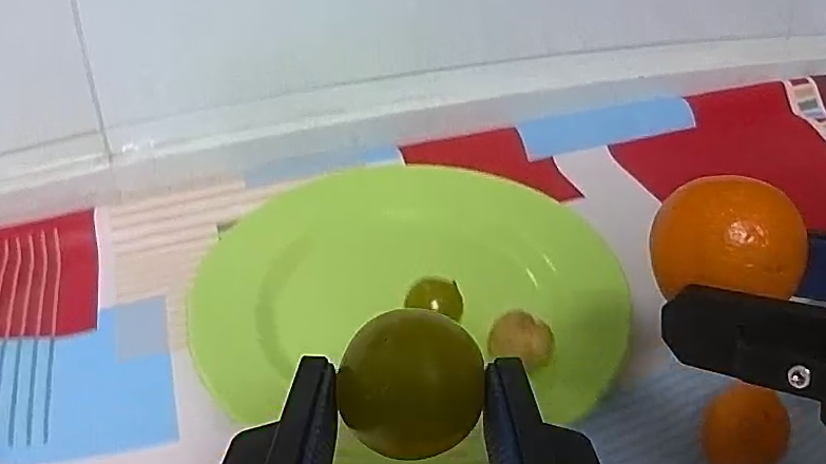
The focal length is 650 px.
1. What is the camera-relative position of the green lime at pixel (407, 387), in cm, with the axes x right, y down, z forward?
[0.0, 3.1, 11.1]
